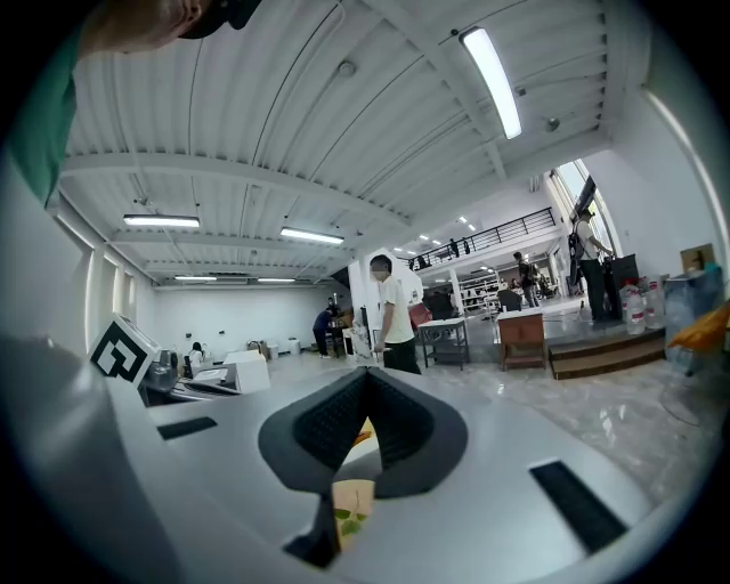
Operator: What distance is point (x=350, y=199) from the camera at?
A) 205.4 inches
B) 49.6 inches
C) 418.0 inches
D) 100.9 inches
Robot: D
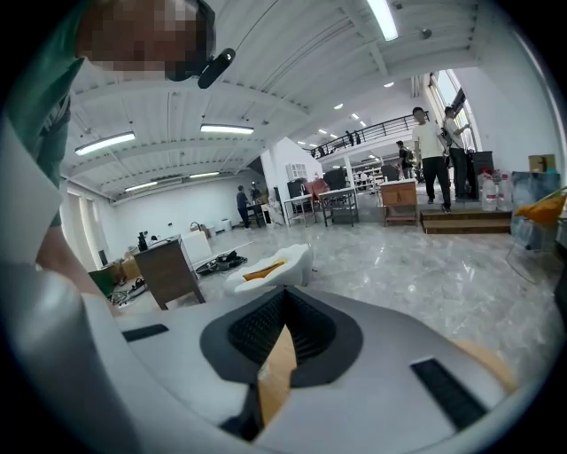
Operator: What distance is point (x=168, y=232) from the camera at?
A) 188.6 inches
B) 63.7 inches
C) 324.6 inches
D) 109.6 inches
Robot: A
